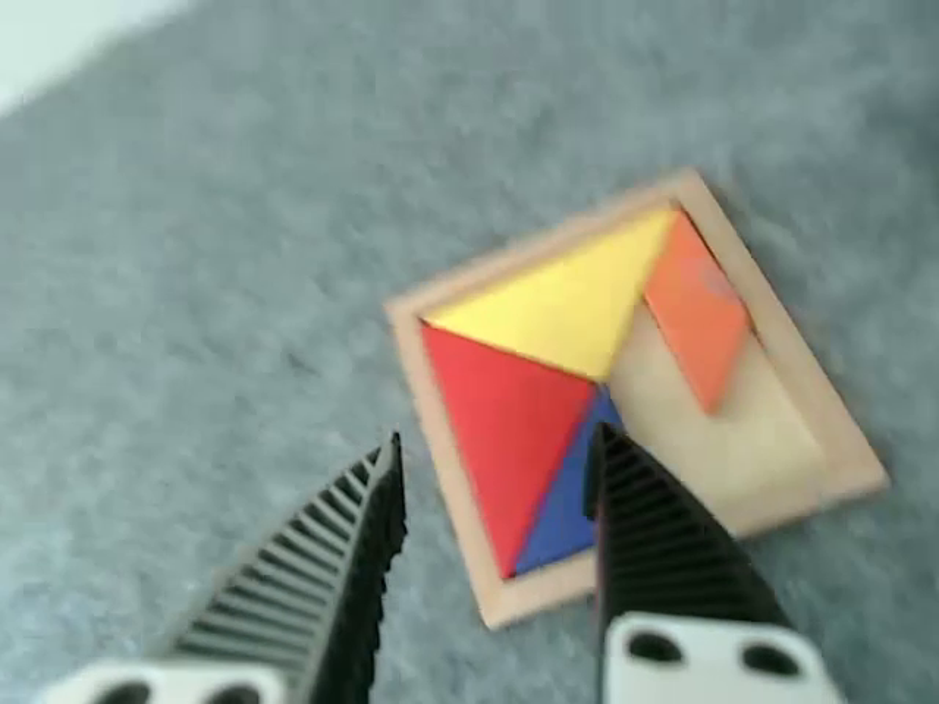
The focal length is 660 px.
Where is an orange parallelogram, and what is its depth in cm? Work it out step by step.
Location: (696, 311)
Edges: (660, 329), (734, 290)
Apparent span = √((734 - 660)² + (329 - 290)²) = 84 px
Actual span ≈ 2.6 cm
Depth = focal length · actual span / apparent span = 660 · 2.6 / 84 = 20.4 cm
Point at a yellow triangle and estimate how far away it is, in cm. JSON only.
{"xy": [565, 302], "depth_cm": 22.8}
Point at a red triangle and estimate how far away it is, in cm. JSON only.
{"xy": [506, 417], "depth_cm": 21.6}
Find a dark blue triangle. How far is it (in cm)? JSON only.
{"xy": [565, 509], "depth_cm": 20.3}
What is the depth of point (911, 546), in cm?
18.1
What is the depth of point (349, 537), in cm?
9.7
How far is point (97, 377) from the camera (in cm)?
28.9
